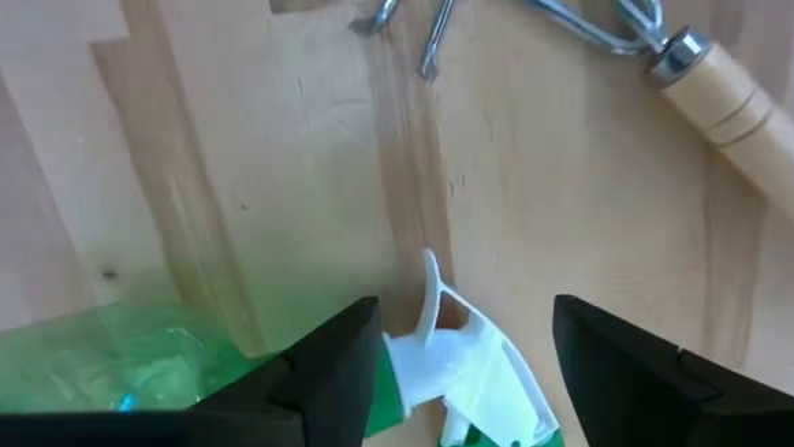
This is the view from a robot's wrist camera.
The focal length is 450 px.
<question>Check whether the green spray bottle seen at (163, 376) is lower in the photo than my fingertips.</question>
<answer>Yes.</answer>
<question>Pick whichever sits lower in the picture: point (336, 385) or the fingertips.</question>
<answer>Point (336, 385) is lower in the picture.</answer>
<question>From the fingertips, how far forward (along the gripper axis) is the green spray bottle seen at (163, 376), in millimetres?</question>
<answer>Approximately 25 mm.</answer>
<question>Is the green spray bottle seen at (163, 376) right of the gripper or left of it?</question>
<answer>Left, judging by the image.</answer>
